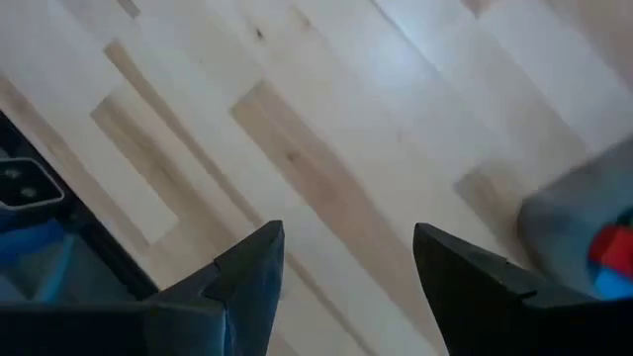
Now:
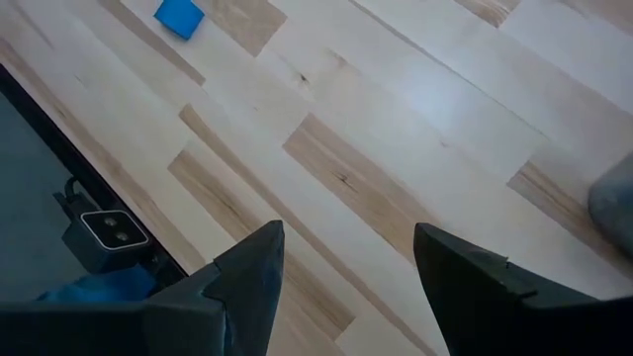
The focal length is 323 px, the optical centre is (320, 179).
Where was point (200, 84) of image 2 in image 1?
[133, 16]
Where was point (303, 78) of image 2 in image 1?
[259, 33]
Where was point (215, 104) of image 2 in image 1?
[151, 46]
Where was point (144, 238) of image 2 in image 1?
[59, 194]
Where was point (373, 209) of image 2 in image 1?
[318, 192]
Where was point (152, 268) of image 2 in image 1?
[70, 225]
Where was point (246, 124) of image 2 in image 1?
[188, 77]
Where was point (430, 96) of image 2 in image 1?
[395, 81]
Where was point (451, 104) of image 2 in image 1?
[414, 94]
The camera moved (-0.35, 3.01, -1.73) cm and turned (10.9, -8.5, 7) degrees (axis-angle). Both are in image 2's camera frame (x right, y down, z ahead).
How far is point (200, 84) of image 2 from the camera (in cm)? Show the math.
In image 1: (133, 16)
Lens distortion: small
Without the rotation = (133, 16) rotated by (-10.9, 8.5, -7) degrees = (190, 113)
Shift in y = 113 - 84 = 29 px
Pixels from centre = 113 - 179 = -66 px
Depth = (focal length · move down - pixels from centre · move ahead) / shift = (323 · 3.01 - (-66) · (-1.73)) / 29 = (972.23 - 114.18) / 29 = 858.05 / 29 = 29.6 cm
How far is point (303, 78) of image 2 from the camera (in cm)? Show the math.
In image 1: (259, 33)
Lens distortion: small
Without the rotation = (259, 33) rotated by (-10.9, 8.5, -7) degrees = (298, 109)
Shift in y = 109 - 78 = 31 px
Pixels from centre = 109 - 179 = -70 px
Depth = (focal length · move down - pixels from centre · move ahead) / shift = (323 · 3.01 - (-70) · (-1.73)) / 31 = (972.23 - 121.1) / 31 = 851.13 / 31 = 27.5 cm
